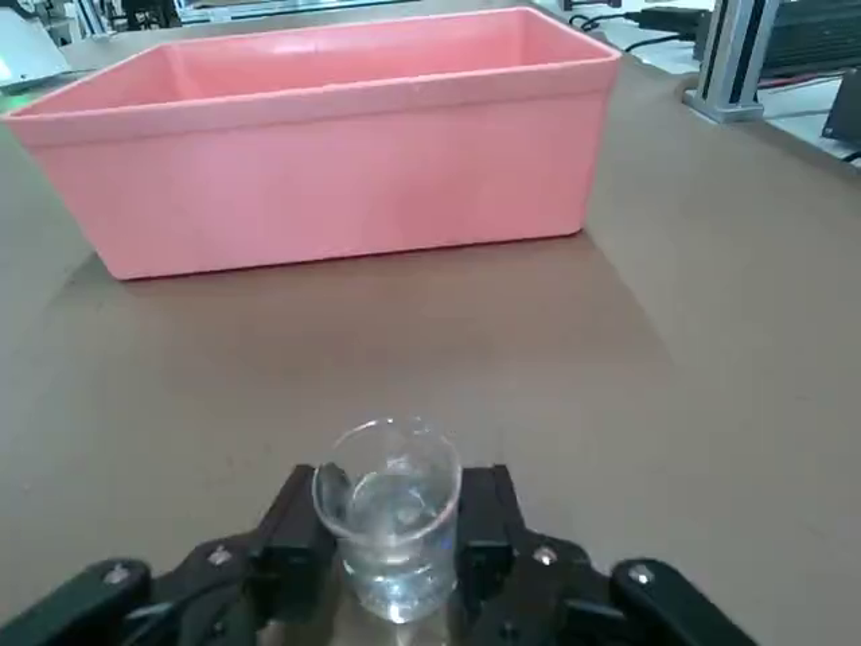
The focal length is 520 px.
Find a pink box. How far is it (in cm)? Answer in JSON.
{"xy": [437, 131], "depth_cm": 27.6}
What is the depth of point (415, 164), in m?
0.287
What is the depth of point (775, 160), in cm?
40.4
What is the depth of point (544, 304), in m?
0.274
